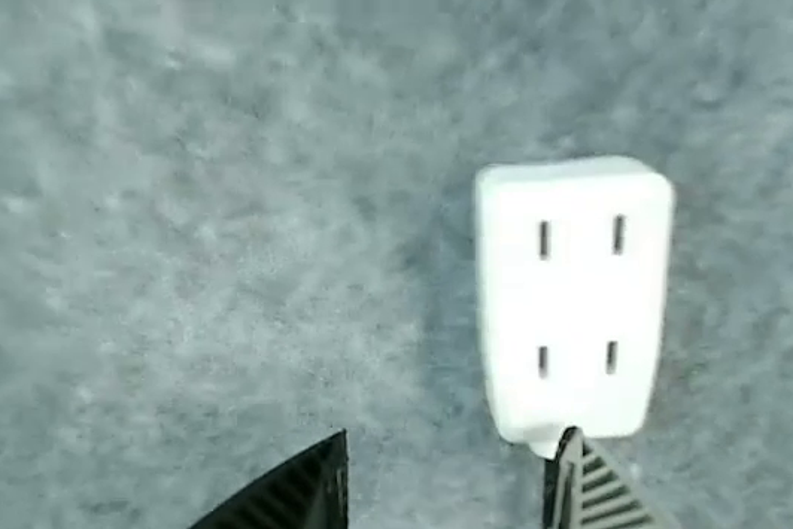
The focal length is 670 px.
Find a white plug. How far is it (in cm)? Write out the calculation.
Position in the image: (574, 236)
Edges: (479, 308), (664, 305)
Apparent size = √((664 - 479)² + (308 - 305)²) = 185 px
True size ≈ 3.3 cm
Distance from the camera = focal length · true size / apparent size = 670 · 3.3 / 185 = 12.0 cm
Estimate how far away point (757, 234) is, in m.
0.125
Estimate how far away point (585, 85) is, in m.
0.113
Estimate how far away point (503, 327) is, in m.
0.123
